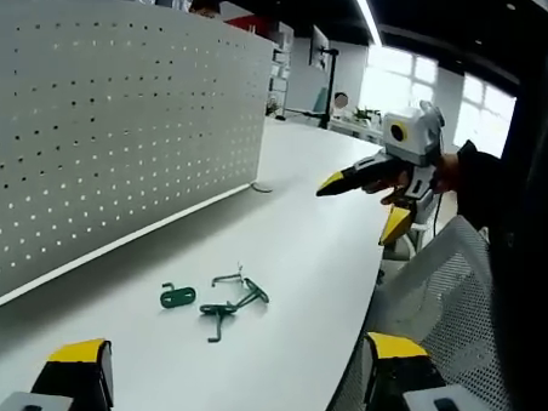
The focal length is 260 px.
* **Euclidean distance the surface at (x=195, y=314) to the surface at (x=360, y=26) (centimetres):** 564.7
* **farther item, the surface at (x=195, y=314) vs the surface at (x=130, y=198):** surface at (x=130, y=198)
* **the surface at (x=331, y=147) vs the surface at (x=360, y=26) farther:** surface at (x=360, y=26)
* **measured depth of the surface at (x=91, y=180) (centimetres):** 27.8
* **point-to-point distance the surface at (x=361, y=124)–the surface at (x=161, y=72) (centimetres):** 353.7
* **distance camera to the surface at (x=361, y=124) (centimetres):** 340.4
